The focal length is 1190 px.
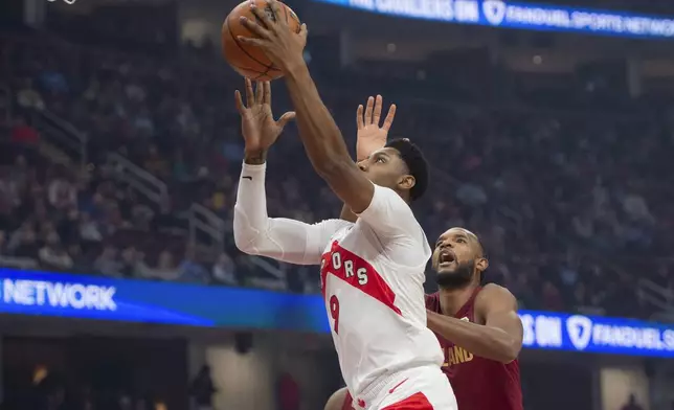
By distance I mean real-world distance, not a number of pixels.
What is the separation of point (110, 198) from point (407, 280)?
10.9 meters

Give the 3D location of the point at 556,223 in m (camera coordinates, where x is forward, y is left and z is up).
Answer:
(19.94, -3.66, -0.31)

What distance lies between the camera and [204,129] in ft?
59.0

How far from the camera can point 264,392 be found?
56.6 feet

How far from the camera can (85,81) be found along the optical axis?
1711 cm

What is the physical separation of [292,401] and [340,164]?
12.3 meters

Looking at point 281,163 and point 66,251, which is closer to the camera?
point 66,251

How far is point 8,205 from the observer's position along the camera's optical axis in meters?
13.2

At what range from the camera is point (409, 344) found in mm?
4152

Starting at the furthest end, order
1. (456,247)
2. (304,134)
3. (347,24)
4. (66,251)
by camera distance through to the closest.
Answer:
1. (347,24)
2. (66,251)
3. (456,247)
4. (304,134)

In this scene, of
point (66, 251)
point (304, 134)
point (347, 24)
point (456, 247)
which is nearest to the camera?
point (304, 134)

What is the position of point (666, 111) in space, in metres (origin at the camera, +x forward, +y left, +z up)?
(24.84, -6.85, 1.95)

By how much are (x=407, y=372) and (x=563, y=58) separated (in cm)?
2266

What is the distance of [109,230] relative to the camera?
14.0m

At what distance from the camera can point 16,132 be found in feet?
48.9

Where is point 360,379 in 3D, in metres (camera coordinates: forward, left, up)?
(4.15, -0.08, -0.61)

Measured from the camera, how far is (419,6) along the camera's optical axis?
22.5m

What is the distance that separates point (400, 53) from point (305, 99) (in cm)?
2138

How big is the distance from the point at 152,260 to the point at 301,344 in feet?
12.3

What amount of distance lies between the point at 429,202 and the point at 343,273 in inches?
593

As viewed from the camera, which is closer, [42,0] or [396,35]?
[42,0]

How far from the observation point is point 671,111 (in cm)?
2483

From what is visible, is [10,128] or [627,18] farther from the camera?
[627,18]
